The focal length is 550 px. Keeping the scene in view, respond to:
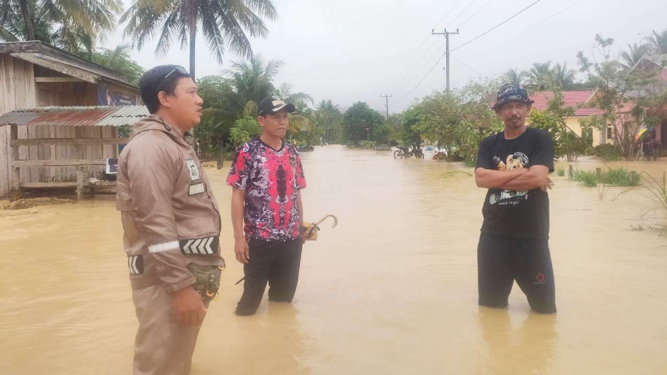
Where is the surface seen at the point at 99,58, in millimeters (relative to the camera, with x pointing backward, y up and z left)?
(-29406, 6872, 12431)

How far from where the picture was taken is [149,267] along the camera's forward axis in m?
2.28

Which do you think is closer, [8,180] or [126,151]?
[126,151]

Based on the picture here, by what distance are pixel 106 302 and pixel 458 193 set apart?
9.79 metres

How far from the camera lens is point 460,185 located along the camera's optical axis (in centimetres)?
1518

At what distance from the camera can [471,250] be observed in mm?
6613

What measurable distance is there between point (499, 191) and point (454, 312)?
1.04 meters

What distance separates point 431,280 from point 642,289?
71.0 inches

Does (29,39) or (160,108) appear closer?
(160,108)

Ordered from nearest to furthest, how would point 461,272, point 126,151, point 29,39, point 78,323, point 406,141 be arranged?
1. point 126,151
2. point 78,323
3. point 461,272
4. point 29,39
5. point 406,141

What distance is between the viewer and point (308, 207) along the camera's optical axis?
36.7ft

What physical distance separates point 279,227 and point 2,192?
10.2m

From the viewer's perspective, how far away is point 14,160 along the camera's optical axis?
11539 mm

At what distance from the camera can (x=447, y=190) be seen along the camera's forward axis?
1402 cm

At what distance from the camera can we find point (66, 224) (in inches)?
357

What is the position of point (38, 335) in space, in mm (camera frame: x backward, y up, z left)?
(-3938, -1050, 2094)

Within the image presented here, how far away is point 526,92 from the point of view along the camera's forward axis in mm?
3781

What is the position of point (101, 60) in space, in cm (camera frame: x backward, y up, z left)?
(-2902, 664, 1213)

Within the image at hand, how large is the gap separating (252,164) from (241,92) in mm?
30102

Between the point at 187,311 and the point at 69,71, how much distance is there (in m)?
11.0

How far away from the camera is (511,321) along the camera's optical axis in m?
4.02

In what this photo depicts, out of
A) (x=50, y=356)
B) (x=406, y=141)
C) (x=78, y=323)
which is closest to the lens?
(x=50, y=356)

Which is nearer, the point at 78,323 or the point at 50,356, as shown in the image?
the point at 50,356
